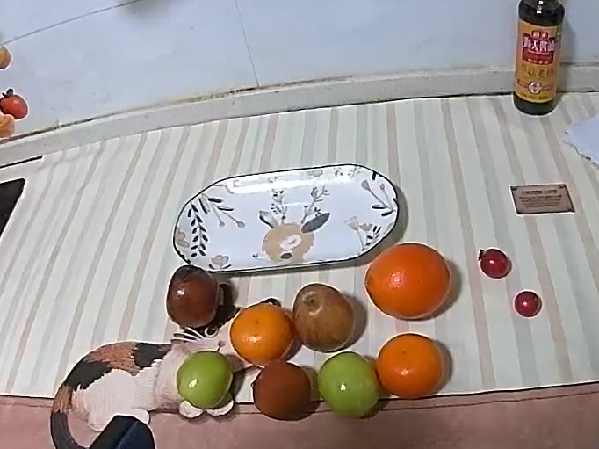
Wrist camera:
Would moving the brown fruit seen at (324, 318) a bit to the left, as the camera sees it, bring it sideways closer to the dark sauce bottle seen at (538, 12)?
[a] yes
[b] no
[b] no

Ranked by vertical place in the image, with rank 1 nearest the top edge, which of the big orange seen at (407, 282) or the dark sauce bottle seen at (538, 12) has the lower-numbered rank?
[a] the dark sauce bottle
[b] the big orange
[a] the dark sauce bottle

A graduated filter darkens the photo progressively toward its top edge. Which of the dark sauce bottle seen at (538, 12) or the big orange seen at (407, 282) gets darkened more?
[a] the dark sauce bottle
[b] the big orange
[a] the dark sauce bottle

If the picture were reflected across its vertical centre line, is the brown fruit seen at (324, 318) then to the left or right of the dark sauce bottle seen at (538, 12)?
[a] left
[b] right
[b] right

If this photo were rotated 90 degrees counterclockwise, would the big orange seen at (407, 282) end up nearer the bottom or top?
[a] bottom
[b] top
[b] top

